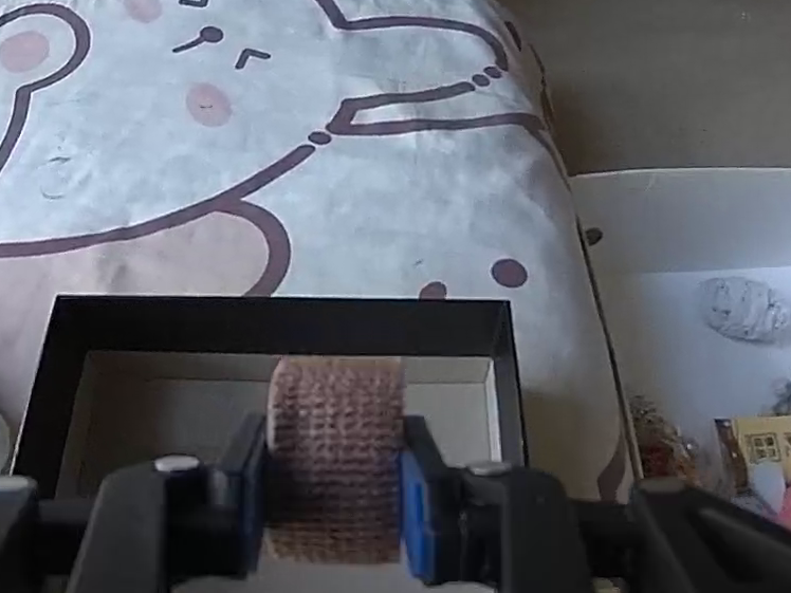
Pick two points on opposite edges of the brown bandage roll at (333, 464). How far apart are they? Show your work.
Real size: about 3.5 cm
Endpoints: (330, 563), (337, 358)
Size in pixels = sqrt((337 - 330)^2 + (563 - 358)^2) = 205 px
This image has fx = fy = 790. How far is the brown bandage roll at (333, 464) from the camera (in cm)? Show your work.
Depth = focal length * real size / size in pixels = 790 * 3.5 / 205 = 13.5 cm
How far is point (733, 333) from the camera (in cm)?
56.0
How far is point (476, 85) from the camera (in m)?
0.522
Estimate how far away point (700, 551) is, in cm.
6.9
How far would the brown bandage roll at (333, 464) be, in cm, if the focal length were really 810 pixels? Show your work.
Depth = focal length * real size / size in pixels = 810 * 3.5 / 205 = 13.8 cm
